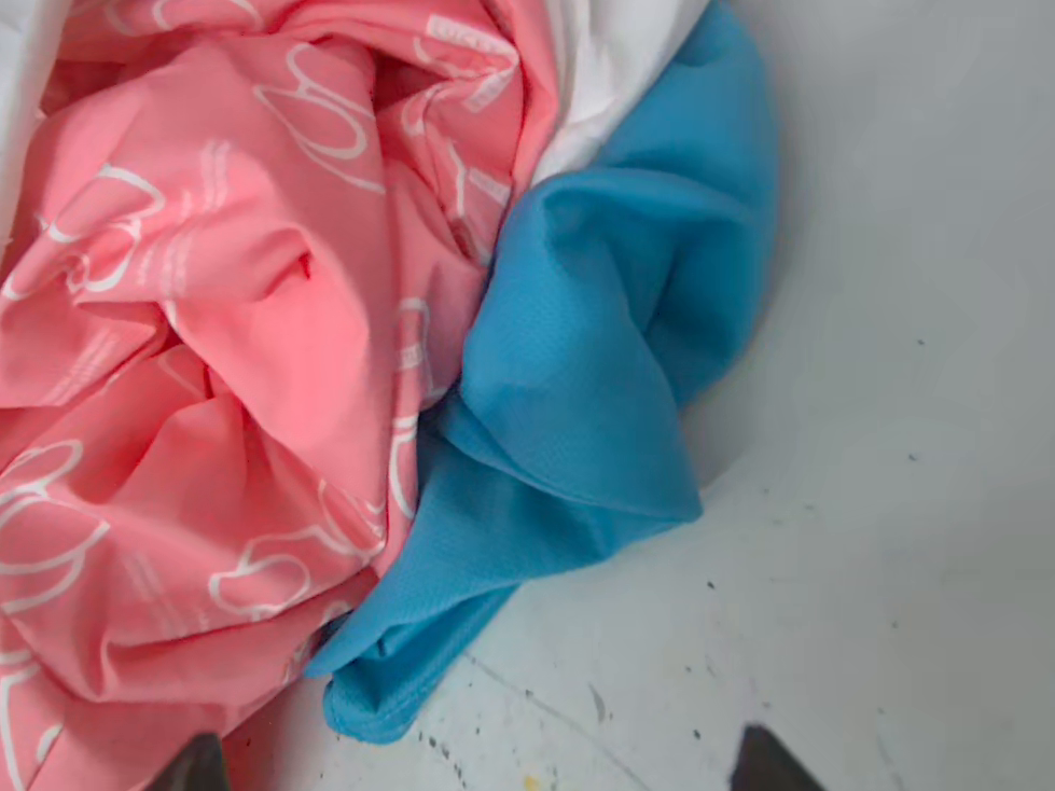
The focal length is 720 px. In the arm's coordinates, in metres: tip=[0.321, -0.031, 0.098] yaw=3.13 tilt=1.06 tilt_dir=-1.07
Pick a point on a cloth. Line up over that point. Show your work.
Cloth: at (593, 344)
Going straight down, the gripper lands at: (741, 736)
Offset right in the picture ≈ -0.002 m
Offset up in the picture ≈ 0.071 m
Picture right, in the arm's axes = (cos(yaw), sin(yaw)) = (cos(3.13), sin(3.13)) = (-1.000, 0.012)
Picture up, in the arm's axes = (-sin(yaw), cos(yaw)) = (-0.012, -1.000)
Move = offset right × picture right + offset up × picture up = -0.002 × (-1.000, 0.012) + 0.071 × (-0.012, -1.000) = (0.001, -0.071) m
Target = tip + move = (0.321, -0.031) + (0.001, -0.071) = (0.322, -0.102) m
Length of the move = √(0.001² + (-0.071)²) = 0.071 m
Lined up before the move (within 0.02 m)? 0.071 ≥ 0.02, so no
